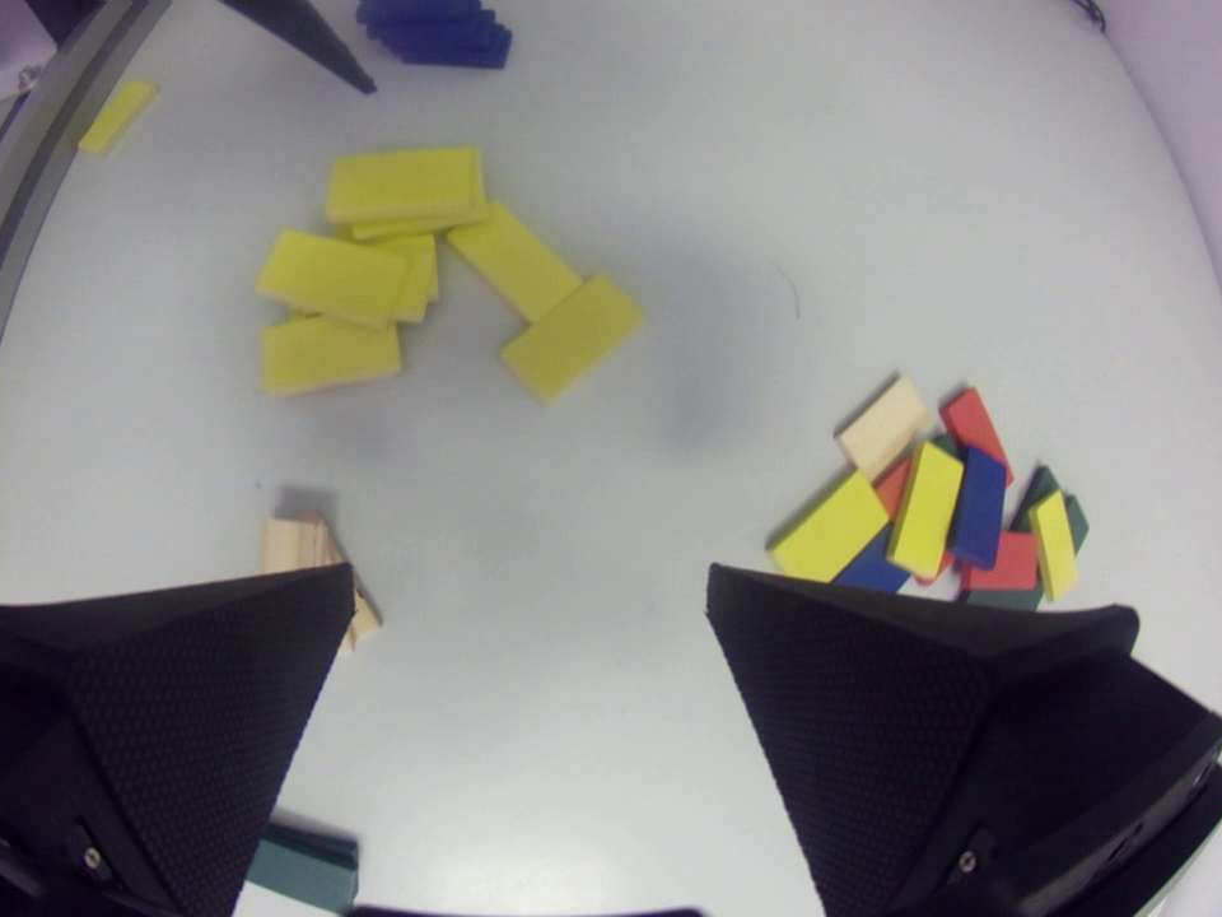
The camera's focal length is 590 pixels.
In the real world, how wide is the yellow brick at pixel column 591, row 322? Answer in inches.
0.8 inches
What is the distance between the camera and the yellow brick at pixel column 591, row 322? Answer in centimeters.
17.3 centimeters
